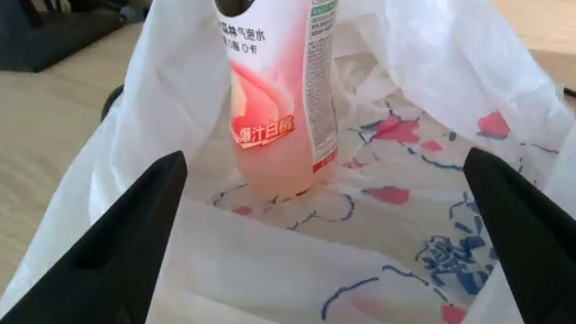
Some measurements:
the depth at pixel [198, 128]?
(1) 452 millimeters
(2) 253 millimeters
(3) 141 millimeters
2
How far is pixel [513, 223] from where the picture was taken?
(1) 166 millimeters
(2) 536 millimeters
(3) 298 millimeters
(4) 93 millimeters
4
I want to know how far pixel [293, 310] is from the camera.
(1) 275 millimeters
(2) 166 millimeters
2
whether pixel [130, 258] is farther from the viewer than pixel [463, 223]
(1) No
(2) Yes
1
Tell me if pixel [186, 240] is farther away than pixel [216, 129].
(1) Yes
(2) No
2
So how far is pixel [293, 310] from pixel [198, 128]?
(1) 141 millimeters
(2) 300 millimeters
1
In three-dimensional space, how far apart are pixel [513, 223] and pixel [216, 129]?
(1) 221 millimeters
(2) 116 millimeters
1
